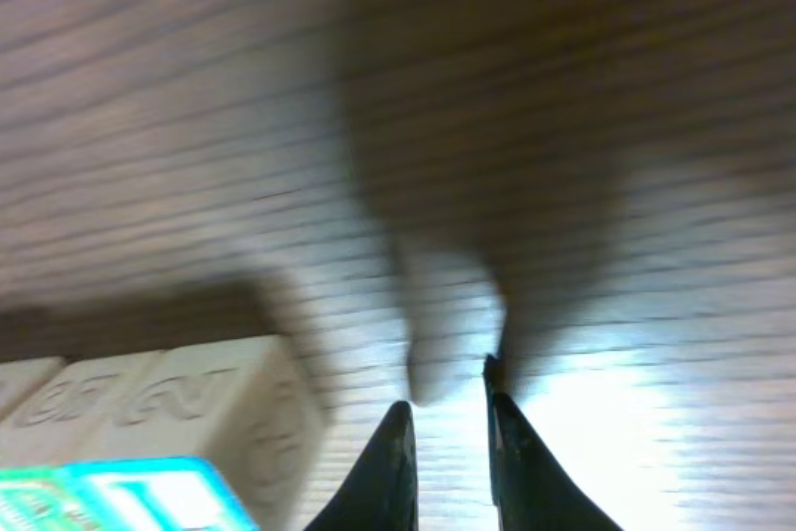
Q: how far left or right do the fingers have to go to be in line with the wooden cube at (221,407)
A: left 37 millimeters
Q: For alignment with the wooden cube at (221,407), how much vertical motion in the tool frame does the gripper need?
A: up 15 millimeters
